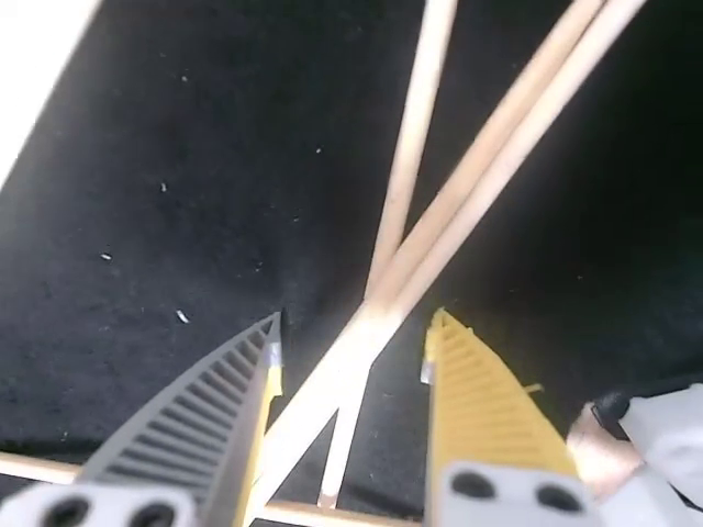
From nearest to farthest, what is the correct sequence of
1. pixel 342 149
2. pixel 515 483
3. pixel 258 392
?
pixel 515 483, pixel 258 392, pixel 342 149

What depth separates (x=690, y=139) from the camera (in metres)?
0.12

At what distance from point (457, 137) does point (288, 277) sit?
5.9cm

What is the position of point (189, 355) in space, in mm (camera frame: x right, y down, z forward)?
(-46, 30, 154)

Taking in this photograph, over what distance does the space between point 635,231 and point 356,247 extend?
7.1cm

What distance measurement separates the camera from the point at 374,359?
0.15m

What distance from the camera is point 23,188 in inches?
5.55

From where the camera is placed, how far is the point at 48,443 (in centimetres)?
17.5

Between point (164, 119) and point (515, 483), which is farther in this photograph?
point (164, 119)

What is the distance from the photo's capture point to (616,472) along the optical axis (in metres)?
0.16

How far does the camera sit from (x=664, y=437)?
141 mm

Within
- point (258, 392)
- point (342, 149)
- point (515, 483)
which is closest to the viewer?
point (515, 483)

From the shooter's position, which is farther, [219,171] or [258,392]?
[219,171]

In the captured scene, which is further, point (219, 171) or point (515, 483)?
point (219, 171)

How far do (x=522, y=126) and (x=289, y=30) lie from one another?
6.0cm

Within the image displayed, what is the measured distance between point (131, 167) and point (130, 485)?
3.40 inches

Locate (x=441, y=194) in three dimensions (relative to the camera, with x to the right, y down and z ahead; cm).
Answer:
(2.6, -1.6, 12.8)

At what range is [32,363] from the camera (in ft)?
0.53

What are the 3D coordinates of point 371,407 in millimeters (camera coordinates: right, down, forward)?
(10, 47, 155)

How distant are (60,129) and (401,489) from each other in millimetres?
149

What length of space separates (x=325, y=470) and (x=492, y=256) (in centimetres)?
9.1

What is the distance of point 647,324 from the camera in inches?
5.38

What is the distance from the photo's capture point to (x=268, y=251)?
0.455 feet
